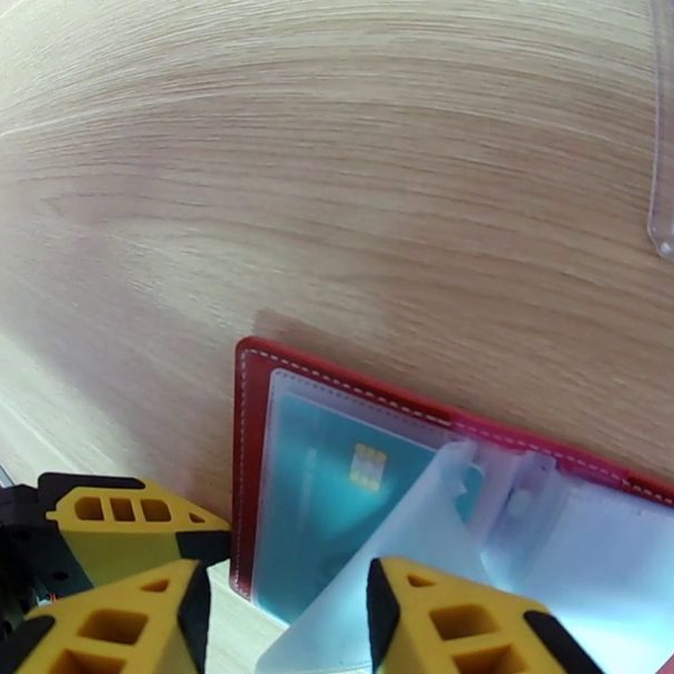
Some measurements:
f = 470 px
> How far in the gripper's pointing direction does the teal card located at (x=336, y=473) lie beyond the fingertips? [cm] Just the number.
2.8
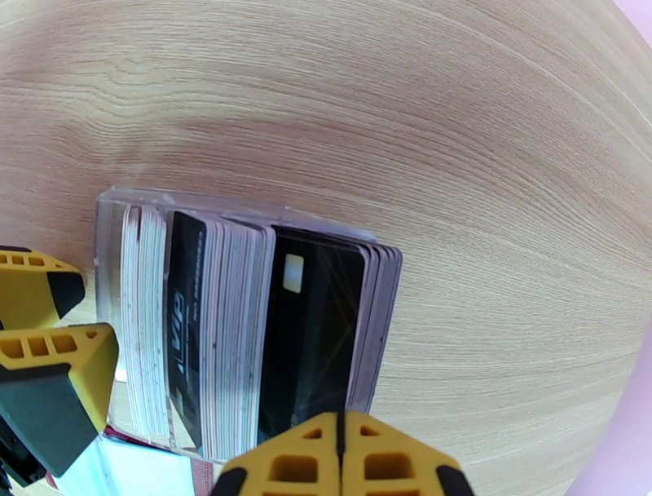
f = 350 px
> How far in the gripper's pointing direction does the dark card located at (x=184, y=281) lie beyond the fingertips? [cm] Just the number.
2.4
